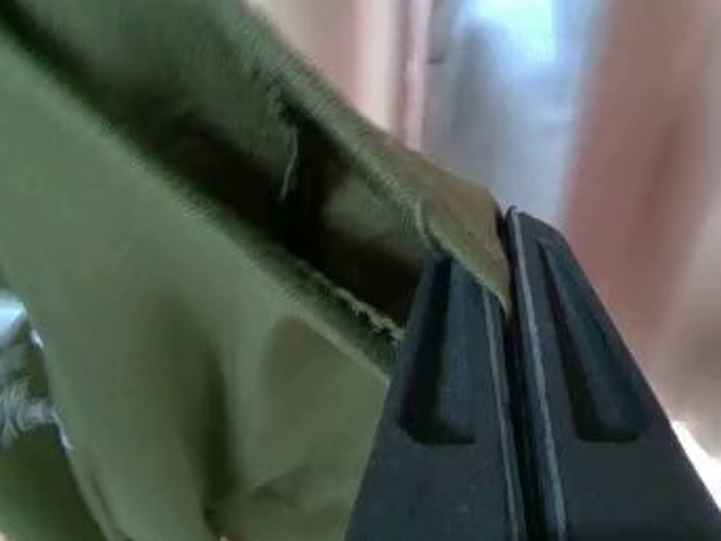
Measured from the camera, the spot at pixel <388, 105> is 926 millimeters away.
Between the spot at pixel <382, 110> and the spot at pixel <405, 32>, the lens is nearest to the spot at pixel <405, 32>.
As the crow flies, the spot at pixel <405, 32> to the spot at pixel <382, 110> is 147 millimeters.
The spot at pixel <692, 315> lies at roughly 788 millimeters from the camera.
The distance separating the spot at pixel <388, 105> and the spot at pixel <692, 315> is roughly 480 millimeters.
